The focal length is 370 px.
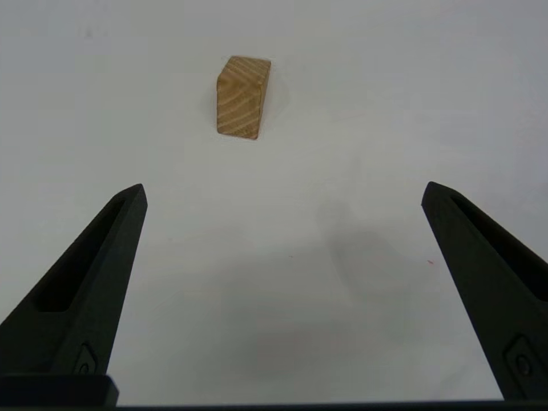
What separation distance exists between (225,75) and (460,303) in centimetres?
18.6

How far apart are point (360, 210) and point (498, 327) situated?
13.3 cm

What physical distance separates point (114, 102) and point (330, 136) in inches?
5.28

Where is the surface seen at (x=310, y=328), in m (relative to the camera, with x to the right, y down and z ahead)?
(0.021, 0.073, 0.217)

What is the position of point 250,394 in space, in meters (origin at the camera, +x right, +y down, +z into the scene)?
(-0.014, 0.113, 0.217)

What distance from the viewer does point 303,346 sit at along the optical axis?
0.22 meters

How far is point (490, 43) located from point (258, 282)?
7.71 inches

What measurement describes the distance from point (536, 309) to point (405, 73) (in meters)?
0.18

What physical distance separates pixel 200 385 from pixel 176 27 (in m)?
0.22

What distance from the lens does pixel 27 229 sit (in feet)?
0.73

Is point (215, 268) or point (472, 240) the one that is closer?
point (472, 240)

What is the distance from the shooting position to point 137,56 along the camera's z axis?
22.5cm

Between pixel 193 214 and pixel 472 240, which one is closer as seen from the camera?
pixel 472 240

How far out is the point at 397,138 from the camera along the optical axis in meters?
0.22

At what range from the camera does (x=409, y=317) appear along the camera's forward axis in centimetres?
21.6

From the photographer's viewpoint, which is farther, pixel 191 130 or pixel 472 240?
pixel 191 130

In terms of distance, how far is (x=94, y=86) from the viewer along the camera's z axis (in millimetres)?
225

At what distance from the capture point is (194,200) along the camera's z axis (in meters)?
0.22

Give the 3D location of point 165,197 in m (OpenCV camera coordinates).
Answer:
(-0.066, -0.005, 0.222)

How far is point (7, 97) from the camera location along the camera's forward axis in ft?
0.74

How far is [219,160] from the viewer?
0.22m
